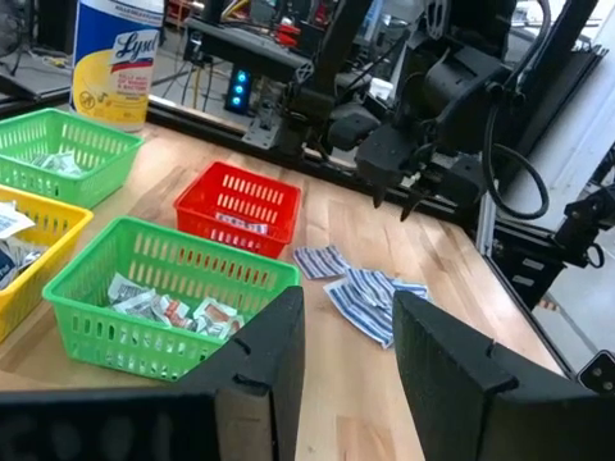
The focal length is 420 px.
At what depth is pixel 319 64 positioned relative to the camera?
0.655m

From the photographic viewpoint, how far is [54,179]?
36.3cm

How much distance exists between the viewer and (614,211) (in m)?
0.696

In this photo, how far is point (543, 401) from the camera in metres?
0.048

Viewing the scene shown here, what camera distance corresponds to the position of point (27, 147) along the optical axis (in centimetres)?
43.6

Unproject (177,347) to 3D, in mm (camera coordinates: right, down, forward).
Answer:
(-78, 70, 249)

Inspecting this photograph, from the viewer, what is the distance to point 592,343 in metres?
1.979

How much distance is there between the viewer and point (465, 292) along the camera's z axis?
539 mm

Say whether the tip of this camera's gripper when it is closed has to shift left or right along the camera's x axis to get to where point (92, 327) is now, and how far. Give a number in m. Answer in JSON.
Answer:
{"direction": "left", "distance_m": 0.139}

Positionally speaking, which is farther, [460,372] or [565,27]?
[565,27]

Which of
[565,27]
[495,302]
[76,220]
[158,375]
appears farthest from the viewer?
[565,27]

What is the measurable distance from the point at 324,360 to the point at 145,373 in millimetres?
144

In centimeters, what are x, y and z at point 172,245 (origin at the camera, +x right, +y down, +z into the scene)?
(-10.8, 1.2, 33.5)

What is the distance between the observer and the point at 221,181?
0.479 m

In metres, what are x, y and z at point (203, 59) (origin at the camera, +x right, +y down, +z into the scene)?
(-0.267, -0.438, 1.067)

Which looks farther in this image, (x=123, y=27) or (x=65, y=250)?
(x=123, y=27)

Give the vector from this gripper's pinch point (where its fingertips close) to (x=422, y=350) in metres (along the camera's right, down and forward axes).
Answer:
(0.011, 0.004, -0.026)

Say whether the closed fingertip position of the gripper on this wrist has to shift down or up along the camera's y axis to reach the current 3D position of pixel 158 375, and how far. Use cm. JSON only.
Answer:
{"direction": "down", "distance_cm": 7.3}

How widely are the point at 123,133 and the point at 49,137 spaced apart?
0.080 m

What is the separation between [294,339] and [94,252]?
0.252 metres

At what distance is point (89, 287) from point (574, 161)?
3.395 metres

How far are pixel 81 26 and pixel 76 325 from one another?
464 millimetres

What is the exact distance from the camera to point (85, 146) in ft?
1.562

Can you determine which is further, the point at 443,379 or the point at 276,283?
the point at 276,283

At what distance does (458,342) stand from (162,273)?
30.3cm

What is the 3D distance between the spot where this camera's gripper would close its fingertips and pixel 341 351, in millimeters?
272

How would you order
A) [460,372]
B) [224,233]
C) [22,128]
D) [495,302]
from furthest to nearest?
[495,302]
[22,128]
[224,233]
[460,372]
